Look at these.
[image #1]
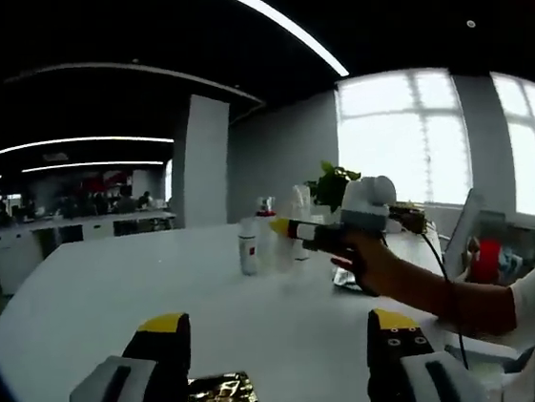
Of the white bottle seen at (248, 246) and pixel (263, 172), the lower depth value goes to the white bottle seen at (248, 246).
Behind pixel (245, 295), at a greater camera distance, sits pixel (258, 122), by 10.7 ft.
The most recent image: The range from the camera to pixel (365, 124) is 7.3 ft.
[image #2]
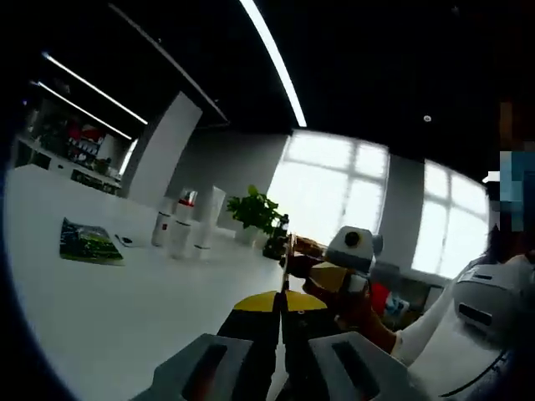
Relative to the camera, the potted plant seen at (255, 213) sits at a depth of 3.5 ft.
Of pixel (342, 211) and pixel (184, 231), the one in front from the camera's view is pixel (184, 231).
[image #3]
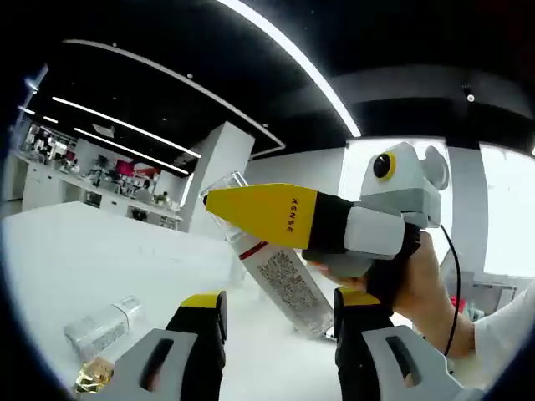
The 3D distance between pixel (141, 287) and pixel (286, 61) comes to 7.8 ft.
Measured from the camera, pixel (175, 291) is 0.8 ft away.
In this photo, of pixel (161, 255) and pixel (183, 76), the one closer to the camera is pixel (161, 255).
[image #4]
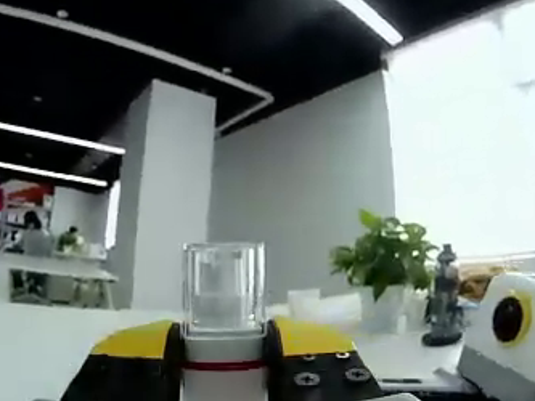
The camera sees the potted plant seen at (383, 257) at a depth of 3.2 ft.
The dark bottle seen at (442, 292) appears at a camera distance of 2.7 ft.
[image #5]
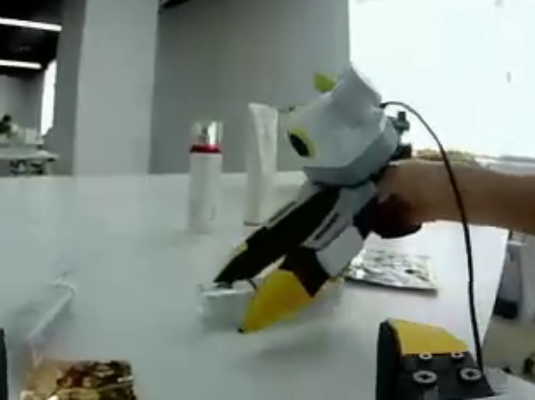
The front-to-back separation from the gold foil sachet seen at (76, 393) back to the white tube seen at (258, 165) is 1.0 ft.
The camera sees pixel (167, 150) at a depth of 12.8 ft.
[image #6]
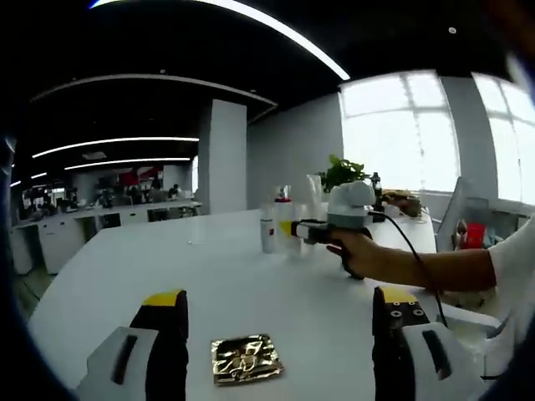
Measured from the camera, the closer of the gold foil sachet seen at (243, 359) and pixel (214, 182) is the gold foil sachet seen at (243, 359).
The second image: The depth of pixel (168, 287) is 0.7 ft.
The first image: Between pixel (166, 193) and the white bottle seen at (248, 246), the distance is 15.3 ft.
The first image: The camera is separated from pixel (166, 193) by 14.5 ft.
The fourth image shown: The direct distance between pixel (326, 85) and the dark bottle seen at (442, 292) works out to 8.7 ft.
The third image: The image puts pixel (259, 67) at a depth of 5.7 ft.
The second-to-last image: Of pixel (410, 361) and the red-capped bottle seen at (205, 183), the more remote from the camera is the red-capped bottle seen at (205, 183).
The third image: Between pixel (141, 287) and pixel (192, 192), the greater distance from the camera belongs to pixel (192, 192).
